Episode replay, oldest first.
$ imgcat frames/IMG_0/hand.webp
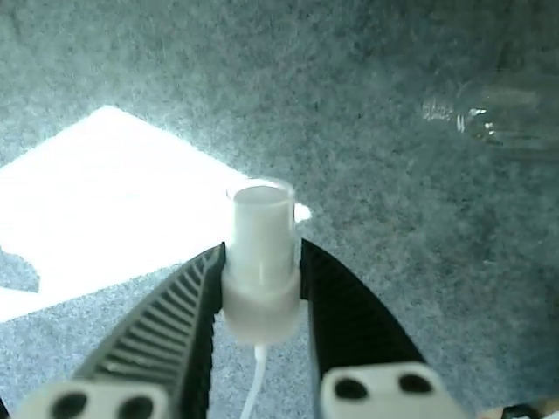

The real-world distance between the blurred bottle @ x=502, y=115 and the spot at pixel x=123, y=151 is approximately twenty-seven centimetres.
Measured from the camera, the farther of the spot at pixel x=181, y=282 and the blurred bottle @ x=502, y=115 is the blurred bottle @ x=502, y=115.
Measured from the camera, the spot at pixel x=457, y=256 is twenty-six centimetres away.
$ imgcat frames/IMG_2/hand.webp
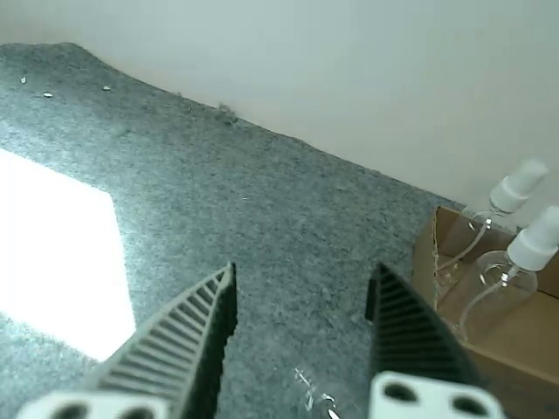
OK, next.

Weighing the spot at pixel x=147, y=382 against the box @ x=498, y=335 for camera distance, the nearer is the spot at pixel x=147, y=382.
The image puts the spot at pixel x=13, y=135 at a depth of forty-six centimetres.
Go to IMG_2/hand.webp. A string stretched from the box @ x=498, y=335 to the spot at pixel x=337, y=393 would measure twenty centimetres.
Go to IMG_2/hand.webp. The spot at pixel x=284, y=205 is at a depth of forty-seven centimetres.
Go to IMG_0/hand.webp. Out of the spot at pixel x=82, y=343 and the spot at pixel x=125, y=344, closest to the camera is the spot at pixel x=125, y=344.
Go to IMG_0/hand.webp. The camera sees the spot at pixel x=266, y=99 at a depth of twenty-seven centimetres.
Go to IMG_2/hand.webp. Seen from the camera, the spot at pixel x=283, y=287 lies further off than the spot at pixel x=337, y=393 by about six centimetres.
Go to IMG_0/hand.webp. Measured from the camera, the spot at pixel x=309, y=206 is twenty-eight centimetres away.
